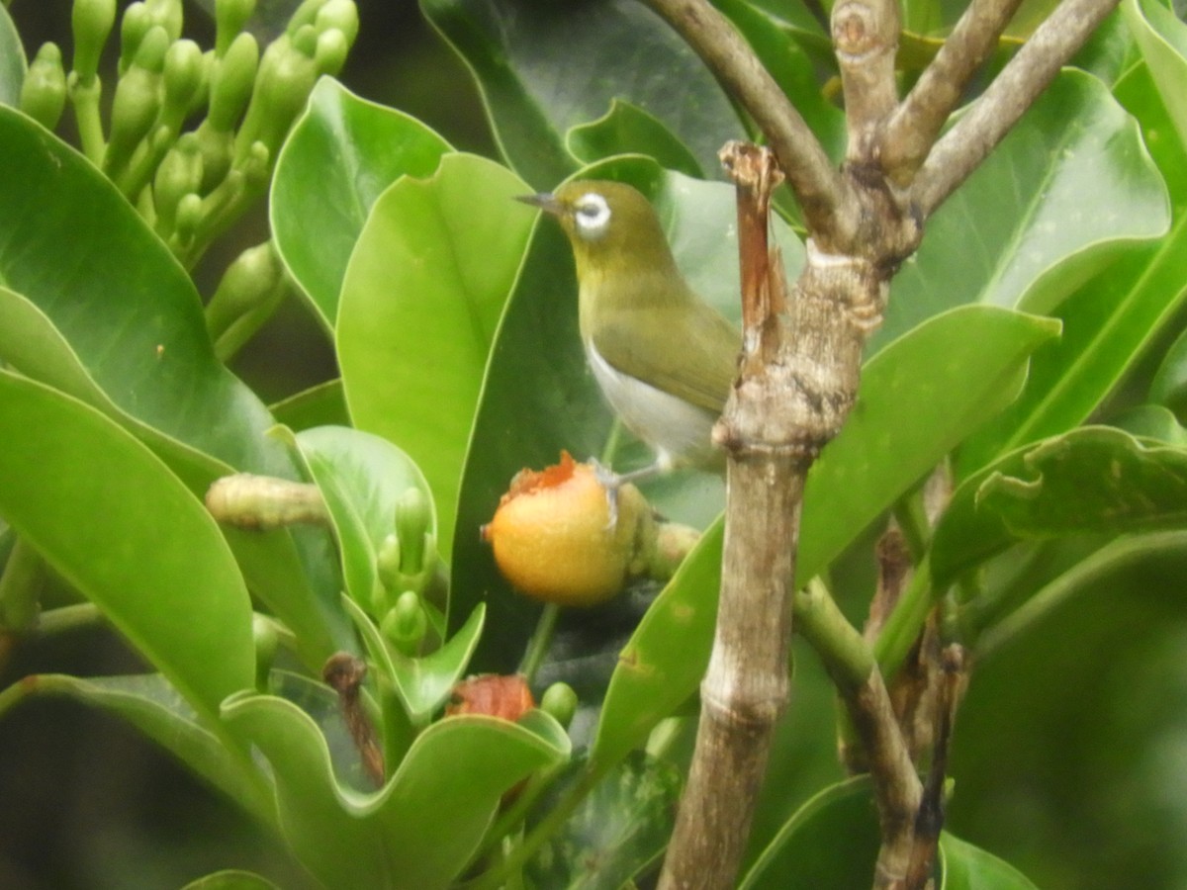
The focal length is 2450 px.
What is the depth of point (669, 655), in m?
0.401
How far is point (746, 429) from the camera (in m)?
0.338
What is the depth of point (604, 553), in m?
0.412
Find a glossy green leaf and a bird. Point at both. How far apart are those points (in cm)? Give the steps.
Glossy green leaf: at (572, 386), depth ≈ 47.0 cm
Bird: at (646, 325), depth ≈ 58.5 cm
Offset across the image ≈ 2.4 cm
Depth offset = 58.5 − 47.0 = 11.5 cm
Straight-line distance = √(offset across the image² + depth offset²) = √(2.4² + 11.5²) = 11.7 cm
